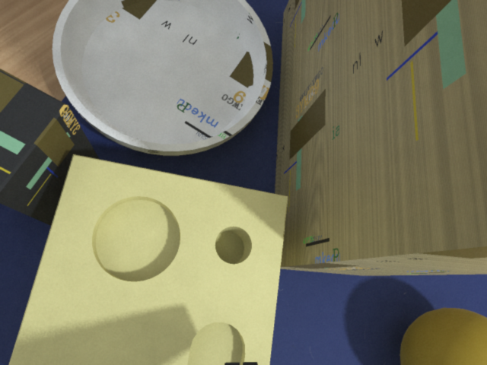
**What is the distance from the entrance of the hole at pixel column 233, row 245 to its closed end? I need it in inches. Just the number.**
0.6

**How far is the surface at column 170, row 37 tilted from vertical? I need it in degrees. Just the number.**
90

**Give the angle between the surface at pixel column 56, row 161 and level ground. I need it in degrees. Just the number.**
90

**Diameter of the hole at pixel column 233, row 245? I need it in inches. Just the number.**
0.6

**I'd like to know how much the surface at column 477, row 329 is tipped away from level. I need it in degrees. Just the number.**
49

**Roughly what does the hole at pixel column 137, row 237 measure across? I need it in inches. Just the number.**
1.3

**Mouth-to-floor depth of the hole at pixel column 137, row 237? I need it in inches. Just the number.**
0.3

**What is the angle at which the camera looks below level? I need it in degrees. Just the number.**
71

